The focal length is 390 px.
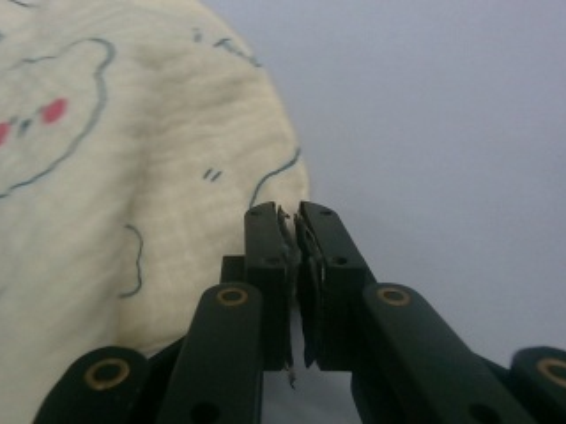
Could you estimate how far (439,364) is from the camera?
0.056 meters

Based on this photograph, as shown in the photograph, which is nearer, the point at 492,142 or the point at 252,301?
the point at 252,301

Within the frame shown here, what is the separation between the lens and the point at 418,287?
0.116m

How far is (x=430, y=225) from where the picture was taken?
4.87 inches

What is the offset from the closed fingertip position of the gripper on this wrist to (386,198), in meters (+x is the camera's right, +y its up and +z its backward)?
(0.033, 0.013, -0.014)

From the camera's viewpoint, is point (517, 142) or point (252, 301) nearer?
point (252, 301)

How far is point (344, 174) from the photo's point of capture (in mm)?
129

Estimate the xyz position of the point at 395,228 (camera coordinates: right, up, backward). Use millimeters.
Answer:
(35, -5, -123)

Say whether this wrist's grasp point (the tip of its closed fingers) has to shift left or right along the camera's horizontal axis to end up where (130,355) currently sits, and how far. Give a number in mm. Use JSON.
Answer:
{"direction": "left", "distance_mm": 24}

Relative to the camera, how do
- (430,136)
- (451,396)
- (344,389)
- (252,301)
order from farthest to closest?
(430,136)
(344,389)
(252,301)
(451,396)

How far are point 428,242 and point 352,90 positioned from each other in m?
0.061

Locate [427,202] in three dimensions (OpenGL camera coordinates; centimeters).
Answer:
(4.6, 0.3, -12.7)

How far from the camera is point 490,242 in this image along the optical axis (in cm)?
12.3

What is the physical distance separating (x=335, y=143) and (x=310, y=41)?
1.86 inches

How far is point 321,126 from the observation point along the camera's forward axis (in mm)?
136

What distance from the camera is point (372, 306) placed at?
0.227 ft

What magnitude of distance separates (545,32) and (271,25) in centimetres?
10.7

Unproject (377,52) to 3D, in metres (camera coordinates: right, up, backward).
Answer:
(0.036, 0.061, -0.150)

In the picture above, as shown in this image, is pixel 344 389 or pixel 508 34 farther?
pixel 508 34

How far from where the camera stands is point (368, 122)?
13.8cm

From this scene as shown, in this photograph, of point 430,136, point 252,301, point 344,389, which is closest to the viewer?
point 252,301

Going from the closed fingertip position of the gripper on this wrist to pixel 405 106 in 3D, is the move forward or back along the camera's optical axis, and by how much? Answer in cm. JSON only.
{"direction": "forward", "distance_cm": 2.8}

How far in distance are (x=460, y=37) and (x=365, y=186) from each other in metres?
0.078

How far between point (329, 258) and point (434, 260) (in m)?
0.054

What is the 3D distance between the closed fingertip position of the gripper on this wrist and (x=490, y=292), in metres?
0.062

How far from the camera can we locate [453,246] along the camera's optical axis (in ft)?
0.399

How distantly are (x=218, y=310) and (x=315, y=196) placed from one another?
6.1cm
